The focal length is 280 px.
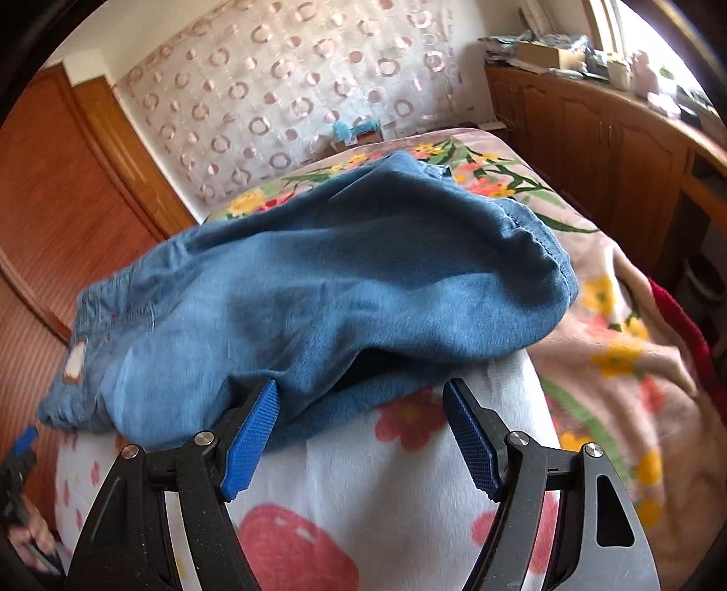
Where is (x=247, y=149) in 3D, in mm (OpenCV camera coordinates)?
(-809, -1164, 1718)

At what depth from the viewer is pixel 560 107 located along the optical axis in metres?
0.832

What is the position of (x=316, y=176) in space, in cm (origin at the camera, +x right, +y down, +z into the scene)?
(-19.8, -60.8, 118.7)

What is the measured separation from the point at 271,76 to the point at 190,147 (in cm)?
80.7

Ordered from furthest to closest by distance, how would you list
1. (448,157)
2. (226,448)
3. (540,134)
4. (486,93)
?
(486,93) → (540,134) → (448,157) → (226,448)

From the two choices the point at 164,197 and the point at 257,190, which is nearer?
the point at 257,190

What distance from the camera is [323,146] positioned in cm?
176.5

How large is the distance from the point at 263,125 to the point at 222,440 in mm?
2106

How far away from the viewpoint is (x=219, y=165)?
1.782 m

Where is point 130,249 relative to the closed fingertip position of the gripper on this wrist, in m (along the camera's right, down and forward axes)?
(-1.033, -0.320, 0.847)

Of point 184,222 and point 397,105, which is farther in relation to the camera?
point 184,222

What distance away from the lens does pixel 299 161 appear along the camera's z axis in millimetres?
1830

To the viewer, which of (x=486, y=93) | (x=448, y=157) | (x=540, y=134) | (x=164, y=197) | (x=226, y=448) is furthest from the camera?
(x=164, y=197)

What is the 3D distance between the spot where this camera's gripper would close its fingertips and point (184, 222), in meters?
2.424

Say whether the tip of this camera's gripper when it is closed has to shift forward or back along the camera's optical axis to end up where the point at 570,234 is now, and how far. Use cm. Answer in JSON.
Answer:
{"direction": "forward", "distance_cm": 35.0}

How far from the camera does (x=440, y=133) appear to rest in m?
1.151

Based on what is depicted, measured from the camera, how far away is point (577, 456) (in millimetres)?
67

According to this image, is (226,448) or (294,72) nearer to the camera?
(226,448)

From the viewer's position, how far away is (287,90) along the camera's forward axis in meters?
1.426

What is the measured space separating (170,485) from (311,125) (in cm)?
207.2

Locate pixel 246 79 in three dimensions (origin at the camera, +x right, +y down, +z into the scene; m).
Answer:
(-0.748, -1.516, 1.315)

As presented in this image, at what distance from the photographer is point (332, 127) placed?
65.52 inches

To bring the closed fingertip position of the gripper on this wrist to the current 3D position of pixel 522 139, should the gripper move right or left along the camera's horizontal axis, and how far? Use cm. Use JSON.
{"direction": "right", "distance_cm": 97.1}

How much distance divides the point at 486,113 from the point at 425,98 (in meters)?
0.426

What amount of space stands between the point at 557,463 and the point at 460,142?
1.262m

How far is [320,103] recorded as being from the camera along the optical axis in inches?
60.18

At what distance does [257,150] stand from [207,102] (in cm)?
54.8
